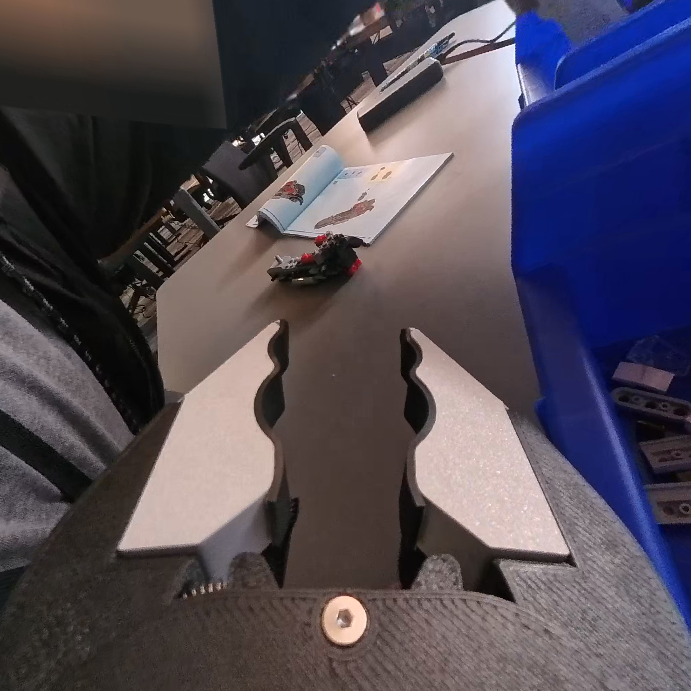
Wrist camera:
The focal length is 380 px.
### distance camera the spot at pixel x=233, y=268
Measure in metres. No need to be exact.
0.53 metres

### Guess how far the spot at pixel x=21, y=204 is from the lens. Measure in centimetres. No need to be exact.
24 centimetres

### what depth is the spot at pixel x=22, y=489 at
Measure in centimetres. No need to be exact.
16 centimetres

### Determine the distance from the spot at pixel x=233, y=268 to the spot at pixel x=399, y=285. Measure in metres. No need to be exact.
0.32 metres

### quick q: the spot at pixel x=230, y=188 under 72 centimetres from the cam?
No

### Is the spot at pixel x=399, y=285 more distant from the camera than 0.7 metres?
No

